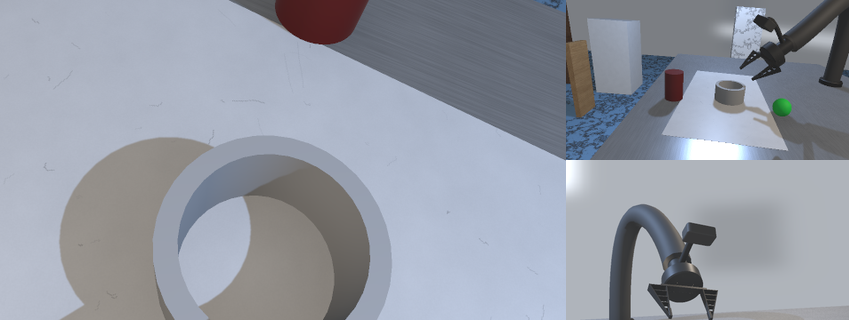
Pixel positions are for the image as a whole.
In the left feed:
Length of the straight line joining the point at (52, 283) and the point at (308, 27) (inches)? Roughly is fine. It's about 8in.
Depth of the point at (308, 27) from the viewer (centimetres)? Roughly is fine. 29cm, roughly.
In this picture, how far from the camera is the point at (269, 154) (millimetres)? It's about 202mm away.
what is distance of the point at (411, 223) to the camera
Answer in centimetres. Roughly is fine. Maybe 26cm.
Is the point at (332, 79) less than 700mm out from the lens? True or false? true
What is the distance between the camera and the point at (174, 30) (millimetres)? That's 280mm.
